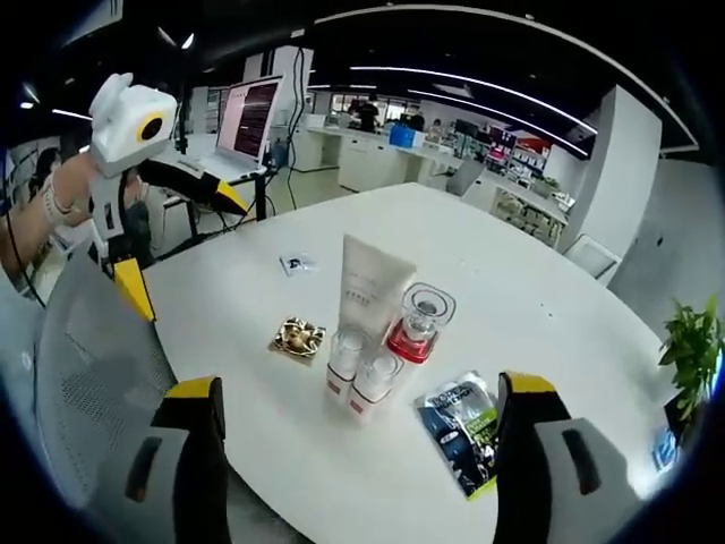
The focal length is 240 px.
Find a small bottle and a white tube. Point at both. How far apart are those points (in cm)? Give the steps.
Small bottle: at (351, 340), depth ≈ 18.2 cm
White tube: at (376, 280), depth ≈ 17.6 cm
Offset in the image plane ≈ 5.1 cm
Depth offset = 18.2 − 17.6 = 0.6 cm
Total distance = √(offset in the image plane² + depth offset²) = √(5.1² + 0.6²) = 5.1 cm
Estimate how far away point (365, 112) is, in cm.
385.4
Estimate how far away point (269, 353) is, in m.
0.284
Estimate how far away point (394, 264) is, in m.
0.165
